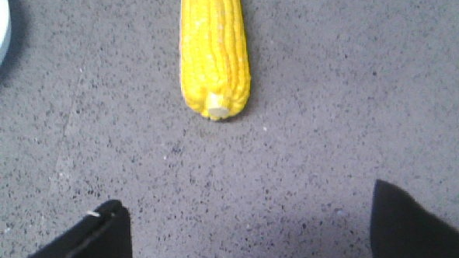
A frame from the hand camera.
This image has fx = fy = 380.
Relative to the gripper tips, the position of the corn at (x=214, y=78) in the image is higher.
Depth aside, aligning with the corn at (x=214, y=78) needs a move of 25 millimetres to the left and 7 millimetres up.
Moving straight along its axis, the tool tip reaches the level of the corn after 151 millimetres.
